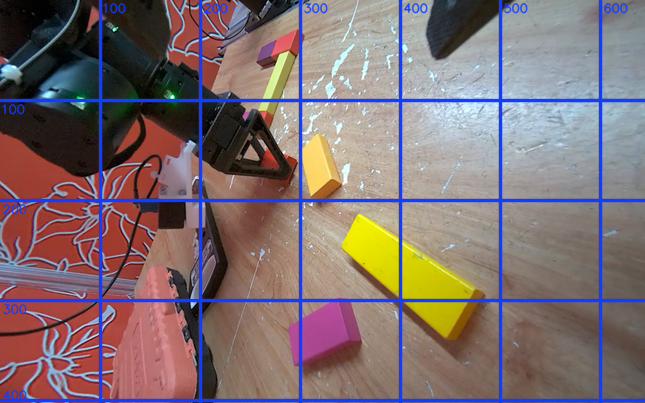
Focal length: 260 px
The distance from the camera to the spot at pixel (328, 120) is 11.5 inches.
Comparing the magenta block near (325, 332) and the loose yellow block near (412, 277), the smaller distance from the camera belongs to the loose yellow block.
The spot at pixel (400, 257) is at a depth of 6.9 inches.
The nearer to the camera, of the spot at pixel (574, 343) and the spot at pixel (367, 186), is the spot at pixel (574, 343).
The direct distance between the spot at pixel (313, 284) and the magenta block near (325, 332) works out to 1.9 inches.
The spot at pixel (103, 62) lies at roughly 7.7 inches from the camera.
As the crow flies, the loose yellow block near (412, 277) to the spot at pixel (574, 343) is 2.8 inches.
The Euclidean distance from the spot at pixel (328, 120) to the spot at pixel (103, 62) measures 8.1 inches.
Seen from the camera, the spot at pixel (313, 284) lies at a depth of 9.5 inches.
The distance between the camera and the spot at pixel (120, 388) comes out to 14.7 inches.
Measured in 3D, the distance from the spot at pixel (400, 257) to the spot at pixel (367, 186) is 2.8 inches.
